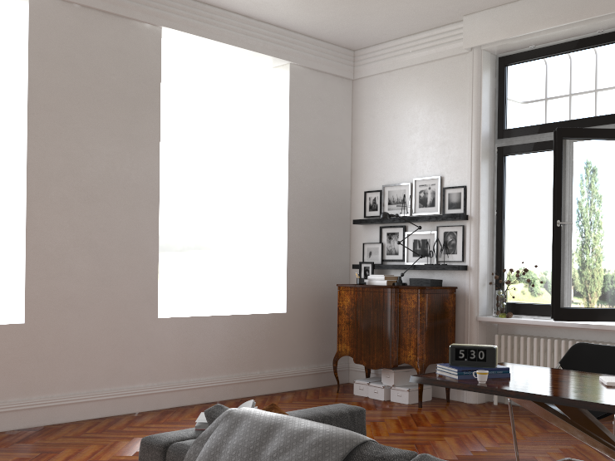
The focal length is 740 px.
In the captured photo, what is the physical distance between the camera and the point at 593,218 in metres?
6.65

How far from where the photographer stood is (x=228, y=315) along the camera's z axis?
7.62 metres

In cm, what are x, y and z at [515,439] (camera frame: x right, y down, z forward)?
(139, 139, 481)

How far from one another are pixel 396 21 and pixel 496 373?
4771 millimetres

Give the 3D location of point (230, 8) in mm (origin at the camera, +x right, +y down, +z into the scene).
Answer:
(-776, -2243, 7623)

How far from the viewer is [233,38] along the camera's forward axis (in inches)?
304

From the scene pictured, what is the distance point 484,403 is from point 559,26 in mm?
3771

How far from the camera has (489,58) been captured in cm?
774

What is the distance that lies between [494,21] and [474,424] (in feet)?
12.9

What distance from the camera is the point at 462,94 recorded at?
7806 millimetres

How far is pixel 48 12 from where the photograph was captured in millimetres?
6429

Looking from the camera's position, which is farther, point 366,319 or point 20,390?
point 366,319

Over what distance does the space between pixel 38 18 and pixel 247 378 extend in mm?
3961

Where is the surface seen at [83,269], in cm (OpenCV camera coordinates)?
(-198, 35, 655)

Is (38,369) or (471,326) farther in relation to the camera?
(471,326)

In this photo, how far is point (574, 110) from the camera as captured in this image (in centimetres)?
718

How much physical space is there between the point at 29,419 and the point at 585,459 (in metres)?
4.46

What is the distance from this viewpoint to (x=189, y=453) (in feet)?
9.41

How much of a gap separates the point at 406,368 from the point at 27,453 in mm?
3896

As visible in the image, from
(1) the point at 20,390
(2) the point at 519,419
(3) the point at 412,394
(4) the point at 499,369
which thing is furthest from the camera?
(3) the point at 412,394

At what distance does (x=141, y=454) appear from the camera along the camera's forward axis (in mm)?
3092

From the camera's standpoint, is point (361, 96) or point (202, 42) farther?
point (361, 96)

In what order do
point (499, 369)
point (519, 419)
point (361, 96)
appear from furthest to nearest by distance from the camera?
1. point (361, 96)
2. point (519, 419)
3. point (499, 369)
